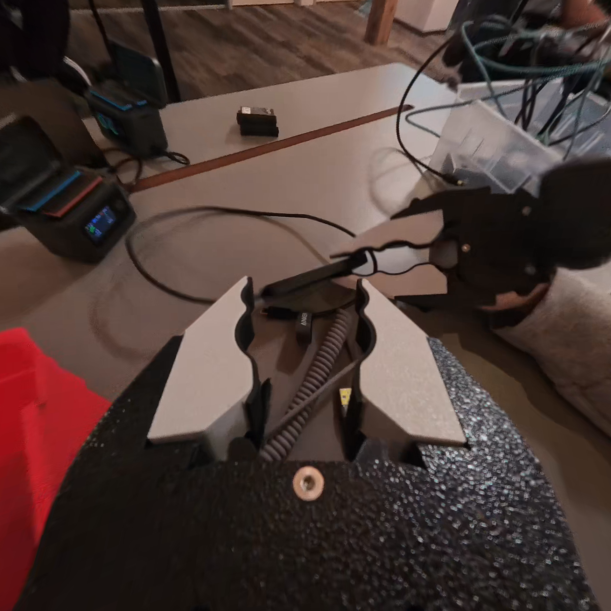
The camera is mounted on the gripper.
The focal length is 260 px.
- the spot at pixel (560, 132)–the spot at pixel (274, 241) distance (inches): 18.1
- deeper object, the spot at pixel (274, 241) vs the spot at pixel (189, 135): spot at pixel (189, 135)
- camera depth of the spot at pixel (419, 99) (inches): 20.9
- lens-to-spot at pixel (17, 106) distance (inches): 10.9
